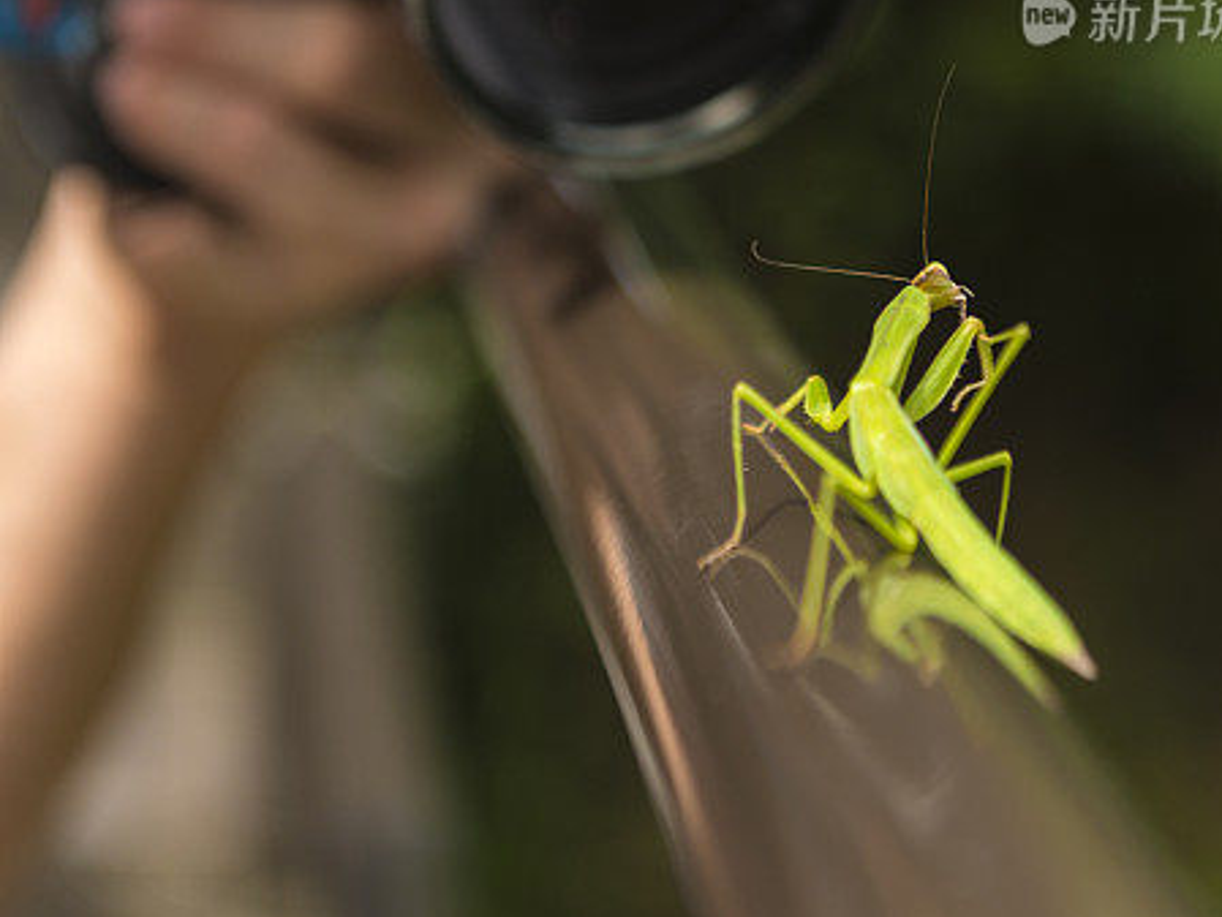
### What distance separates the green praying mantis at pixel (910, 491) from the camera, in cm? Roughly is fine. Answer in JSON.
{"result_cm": 32}

